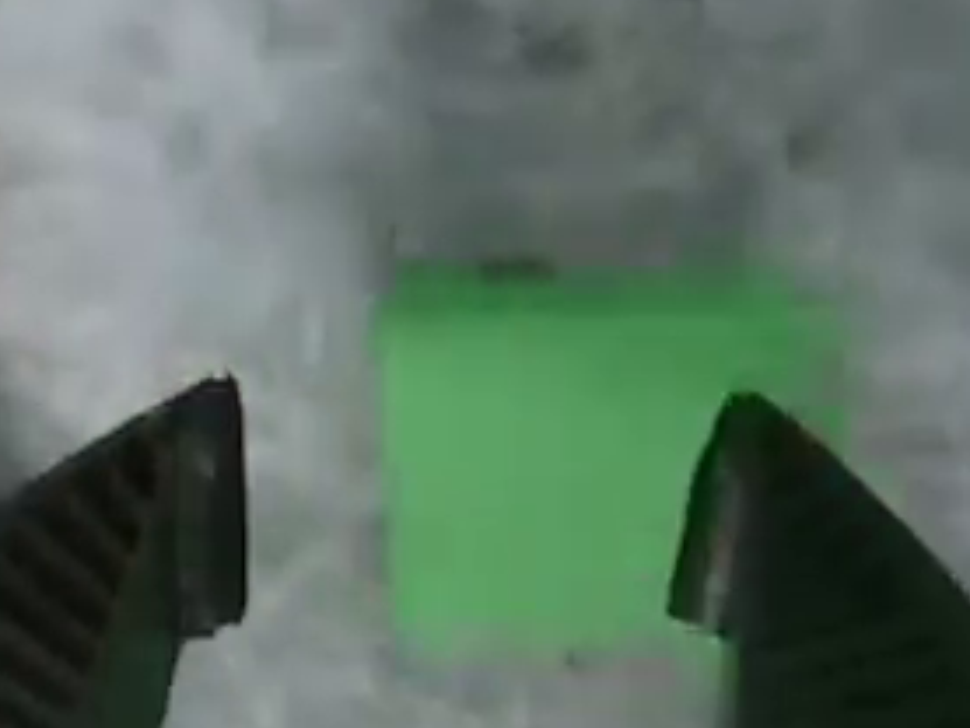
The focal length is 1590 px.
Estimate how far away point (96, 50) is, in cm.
12.6
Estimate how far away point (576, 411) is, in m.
0.128
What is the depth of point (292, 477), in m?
0.143
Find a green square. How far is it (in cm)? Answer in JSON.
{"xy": [593, 446], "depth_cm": 12.9}
